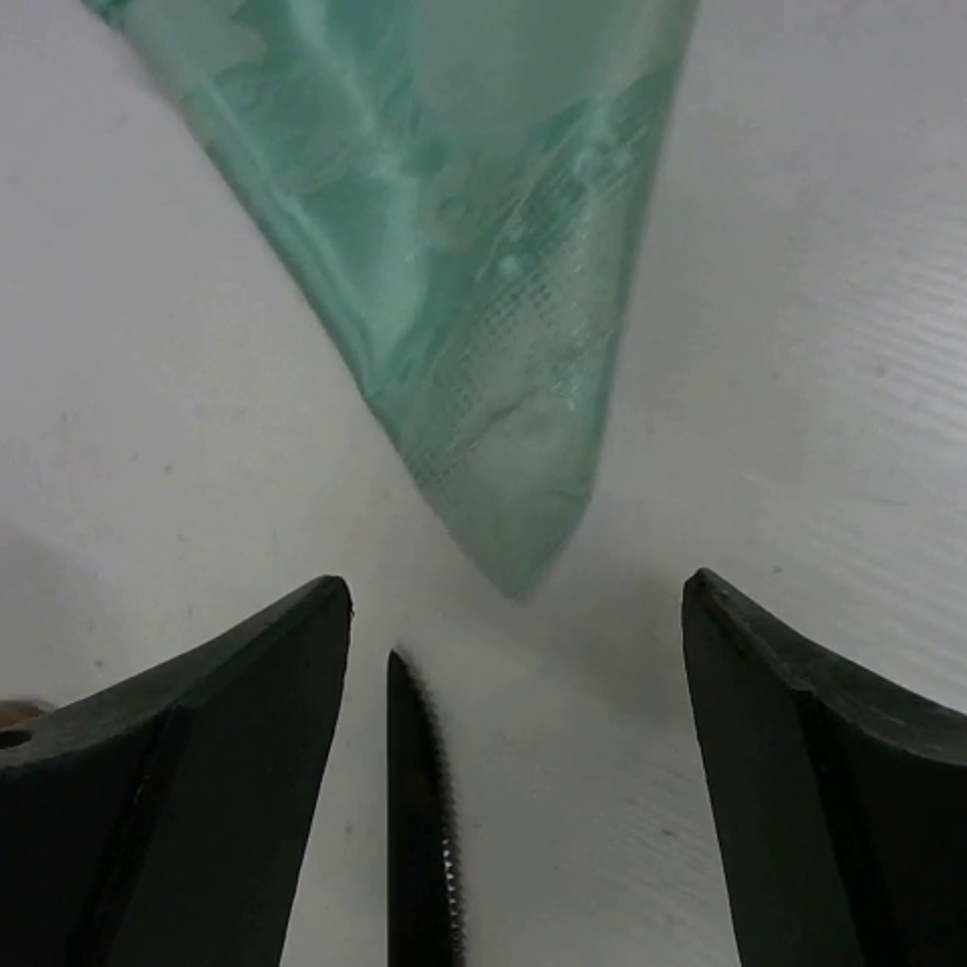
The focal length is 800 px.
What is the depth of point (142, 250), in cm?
22.7
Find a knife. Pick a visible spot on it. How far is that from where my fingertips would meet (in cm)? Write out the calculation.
Where the fingertips would meet: pixel (513, 592), depth ≈ 14.9 cm
Knife: pixel (424, 891), depth ≈ 19.3 cm
Ahead = object depth - fingertip depth = 19.3 - 14.9 = 4.4 cm
Right of the fingertips ≈ -2.4 cm
Down from the fingertips ≈ 7.9 cm
Distance = √(ahead² + right² + down²) = √(4.4² + (-2.4)² + 7.9²) = 9.4 cm
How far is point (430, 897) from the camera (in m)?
0.193
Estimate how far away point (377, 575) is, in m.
0.201
